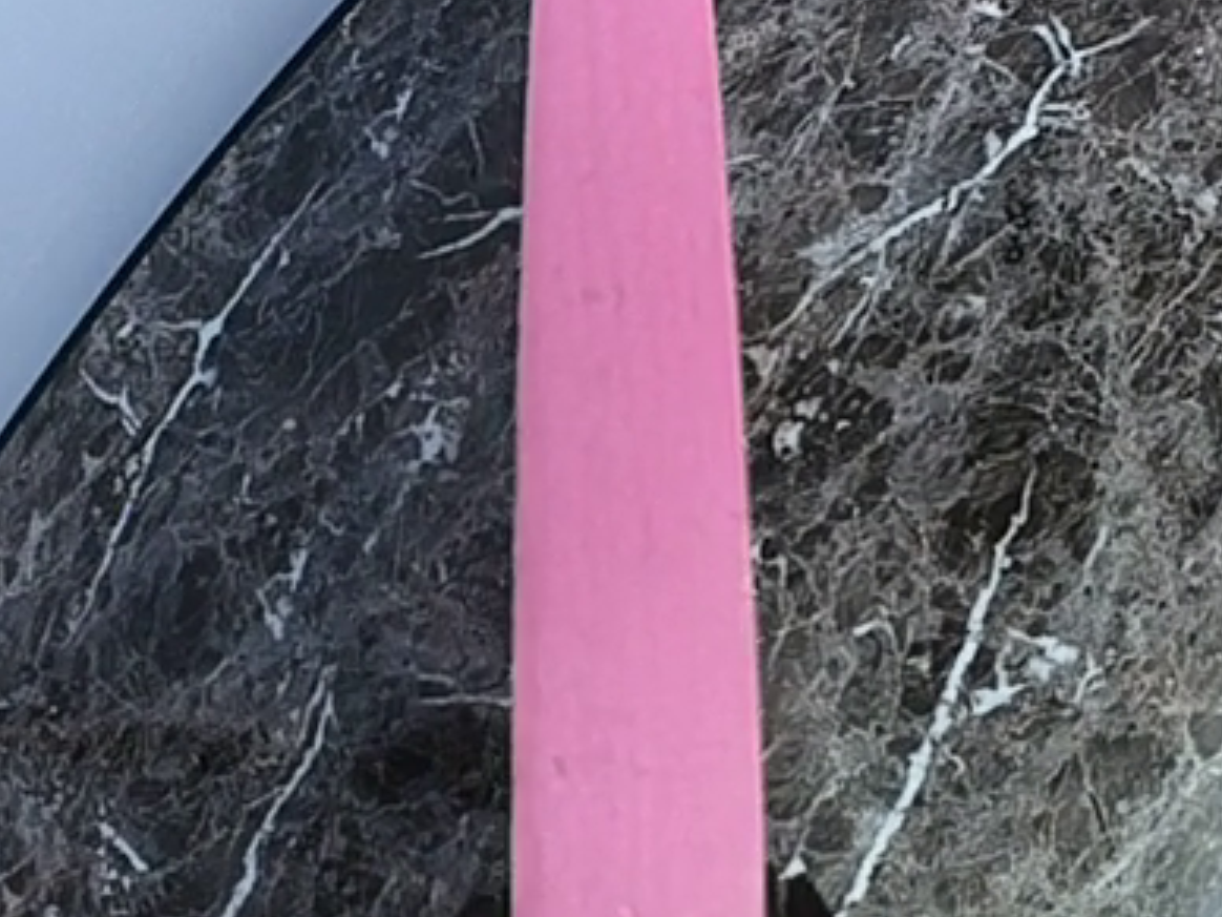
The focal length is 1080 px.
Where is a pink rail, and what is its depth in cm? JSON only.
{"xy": [628, 389], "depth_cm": 9.2}
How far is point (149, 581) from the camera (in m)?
0.512
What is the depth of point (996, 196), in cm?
43.2
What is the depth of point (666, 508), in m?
0.088
